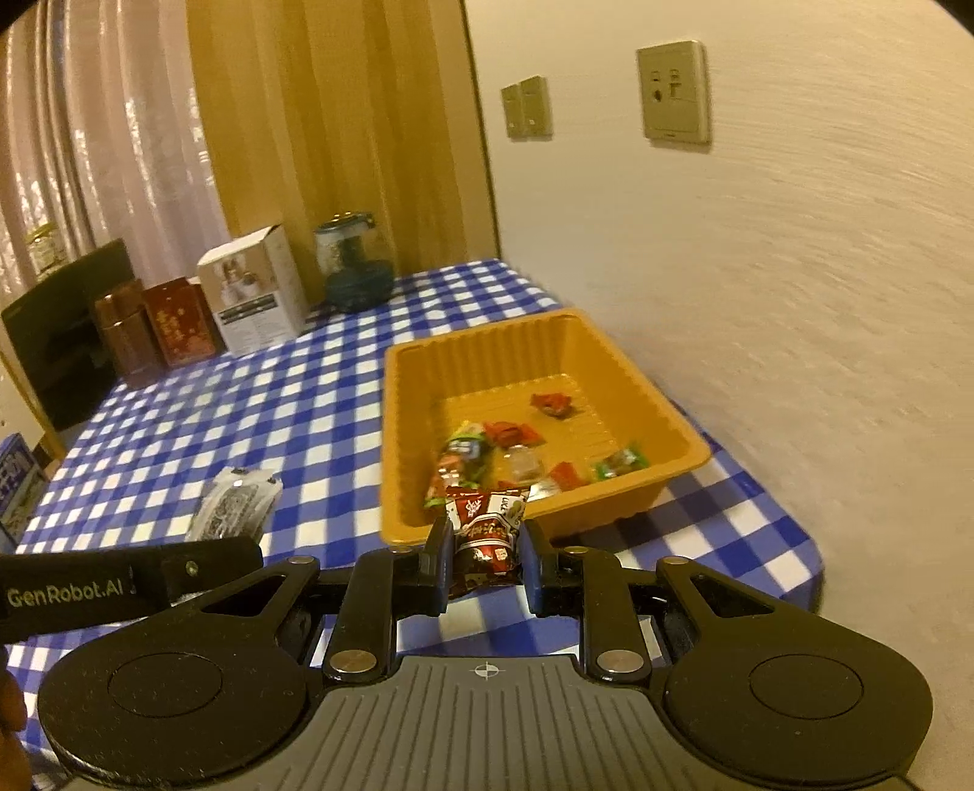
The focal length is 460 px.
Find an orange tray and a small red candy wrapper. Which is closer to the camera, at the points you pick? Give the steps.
Orange tray: at (481, 375), depth ≈ 48.7 cm
Small red candy wrapper: at (556, 404), depth ≈ 42.6 cm
Compare the depths: 42.6 < 48.7
Closer: small red candy wrapper
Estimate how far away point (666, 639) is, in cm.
7.4
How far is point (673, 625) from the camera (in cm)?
7.3
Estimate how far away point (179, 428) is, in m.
0.546
